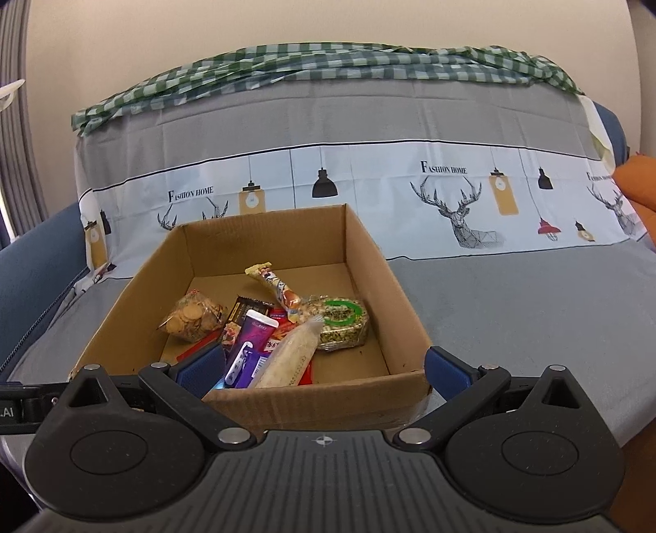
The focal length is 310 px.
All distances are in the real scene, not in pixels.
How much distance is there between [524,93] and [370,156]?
0.574 metres

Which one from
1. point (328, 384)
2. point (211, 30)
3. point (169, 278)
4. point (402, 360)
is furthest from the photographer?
point (211, 30)

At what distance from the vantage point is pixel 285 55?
0.626 meters

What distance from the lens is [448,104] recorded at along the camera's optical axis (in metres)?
0.662

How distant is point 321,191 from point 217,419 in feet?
2.151

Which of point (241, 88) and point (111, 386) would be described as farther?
point (241, 88)

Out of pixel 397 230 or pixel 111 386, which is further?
pixel 397 230

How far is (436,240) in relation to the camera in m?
0.620

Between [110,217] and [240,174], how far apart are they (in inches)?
15.05

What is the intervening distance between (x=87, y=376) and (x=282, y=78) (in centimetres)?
74.1

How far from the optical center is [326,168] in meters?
0.673

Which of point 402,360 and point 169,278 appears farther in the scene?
point 169,278

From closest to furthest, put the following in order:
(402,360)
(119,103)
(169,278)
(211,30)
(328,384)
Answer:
(328,384), (402,360), (169,278), (119,103), (211,30)

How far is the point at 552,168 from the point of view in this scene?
0.670 metres

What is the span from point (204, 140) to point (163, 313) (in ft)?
1.554

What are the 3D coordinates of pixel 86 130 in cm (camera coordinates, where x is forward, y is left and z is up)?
(56.0, 63.7, 38.3)

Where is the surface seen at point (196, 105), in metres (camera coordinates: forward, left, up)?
(0.619, 0.316, 0.414)

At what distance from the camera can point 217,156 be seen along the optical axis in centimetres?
66.3

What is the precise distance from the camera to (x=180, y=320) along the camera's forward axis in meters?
0.337

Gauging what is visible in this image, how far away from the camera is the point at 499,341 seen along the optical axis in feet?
1.162

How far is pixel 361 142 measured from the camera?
0.667 metres

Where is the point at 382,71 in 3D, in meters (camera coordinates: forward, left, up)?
(0.630, -0.141, 0.504)

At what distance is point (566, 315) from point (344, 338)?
36.5cm
